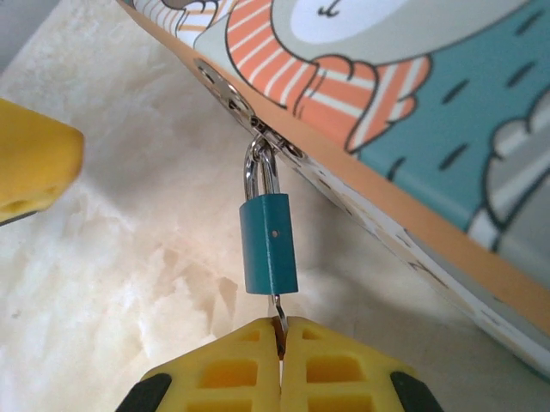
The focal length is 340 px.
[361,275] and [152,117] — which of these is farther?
[152,117]

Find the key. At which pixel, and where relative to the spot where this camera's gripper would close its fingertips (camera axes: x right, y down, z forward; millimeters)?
[278, 312], offset (0, -9, -5)

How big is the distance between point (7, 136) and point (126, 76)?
16.8 centimetres

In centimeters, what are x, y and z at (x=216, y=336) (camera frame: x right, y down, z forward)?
(-2.1, 4.5, 12.1)

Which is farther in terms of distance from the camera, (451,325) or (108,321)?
(108,321)

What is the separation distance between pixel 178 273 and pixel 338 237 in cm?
7.0

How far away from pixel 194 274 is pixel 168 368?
0.073m

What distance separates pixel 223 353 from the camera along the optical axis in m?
0.072

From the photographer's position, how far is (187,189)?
16.2cm

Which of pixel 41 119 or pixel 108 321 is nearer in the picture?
pixel 41 119

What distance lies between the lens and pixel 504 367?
0.080 metres

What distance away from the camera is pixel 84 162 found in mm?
224

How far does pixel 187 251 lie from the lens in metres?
0.146

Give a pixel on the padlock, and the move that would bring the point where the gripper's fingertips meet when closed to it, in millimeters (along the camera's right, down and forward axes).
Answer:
[269,245], offset (-2, -27, -13)

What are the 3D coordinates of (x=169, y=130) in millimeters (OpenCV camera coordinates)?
(-60, -45, 191)

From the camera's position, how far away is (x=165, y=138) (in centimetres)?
18.9

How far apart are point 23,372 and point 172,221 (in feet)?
0.346

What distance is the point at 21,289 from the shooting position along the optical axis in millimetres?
196

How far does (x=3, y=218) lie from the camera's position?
0.371ft
